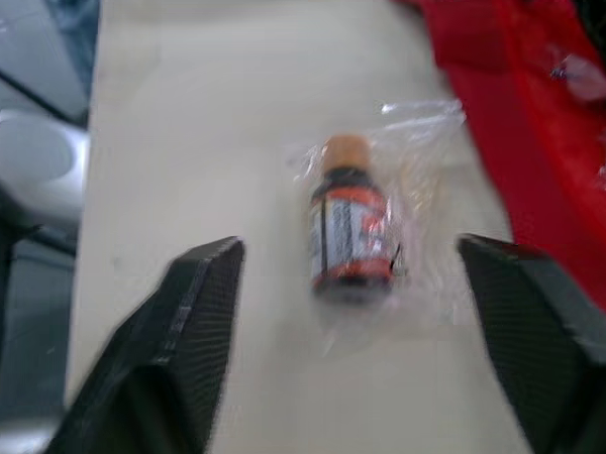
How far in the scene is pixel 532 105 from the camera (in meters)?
0.161

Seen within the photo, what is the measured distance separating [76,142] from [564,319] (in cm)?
39.1

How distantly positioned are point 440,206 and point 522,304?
8.5 centimetres

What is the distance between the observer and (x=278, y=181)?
0.160 m

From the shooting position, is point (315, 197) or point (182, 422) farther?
point (315, 197)

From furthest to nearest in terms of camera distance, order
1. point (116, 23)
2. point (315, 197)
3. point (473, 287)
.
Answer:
point (116, 23), point (315, 197), point (473, 287)

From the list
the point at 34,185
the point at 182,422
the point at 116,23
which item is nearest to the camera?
the point at 182,422

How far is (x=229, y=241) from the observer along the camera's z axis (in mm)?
104

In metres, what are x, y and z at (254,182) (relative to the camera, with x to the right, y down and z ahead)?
(-0.020, -0.018, 0.160)

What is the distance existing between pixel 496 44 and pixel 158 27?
0.546 ft

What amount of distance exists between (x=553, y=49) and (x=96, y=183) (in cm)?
20.7

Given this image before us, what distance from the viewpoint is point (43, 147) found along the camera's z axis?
33.1 centimetres

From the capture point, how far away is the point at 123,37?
201 millimetres

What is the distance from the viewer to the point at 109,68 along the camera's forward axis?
0.630 ft

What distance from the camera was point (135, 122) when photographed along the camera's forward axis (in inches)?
6.91

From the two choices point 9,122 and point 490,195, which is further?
point 9,122

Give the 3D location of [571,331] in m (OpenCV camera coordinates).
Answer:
(0.041, 0.016, 0.059)

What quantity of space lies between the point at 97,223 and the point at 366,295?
104mm

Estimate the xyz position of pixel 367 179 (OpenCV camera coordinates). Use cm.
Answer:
(2.5, -1.8, 15.1)

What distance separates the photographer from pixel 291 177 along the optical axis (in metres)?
0.161

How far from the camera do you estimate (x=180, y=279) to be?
0.070m

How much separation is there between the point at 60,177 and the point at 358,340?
0.311 metres

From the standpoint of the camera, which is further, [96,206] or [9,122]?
[9,122]
